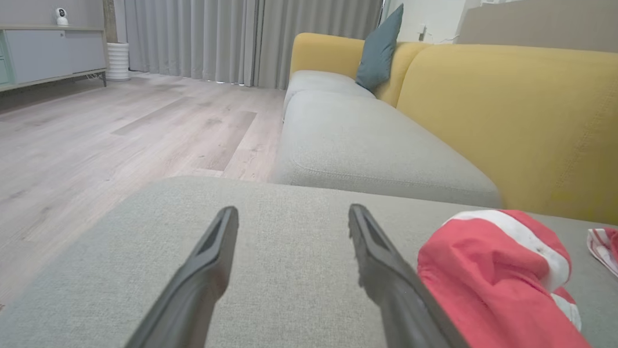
farther one between pixel (119, 81) and pixel (154, 72):
Pixel (154, 72).
measured distance pixel (281, 217) to pixel (154, 72):
397.9 centimeters.
Euclidean pixel (119, 81)–pixel (278, 57):
181.4 centimeters.
farther of pixel (281, 217) and pixel (467, 47):
Pixel (467, 47).
straight-line distance pixel (266, 286) to pixel (411, 304):
22.7 centimeters.
proximity winner pixel (411, 304) vs pixel (278, 57):
Pixel (411, 304).
range to pixel (266, 286):
26.8 centimeters.
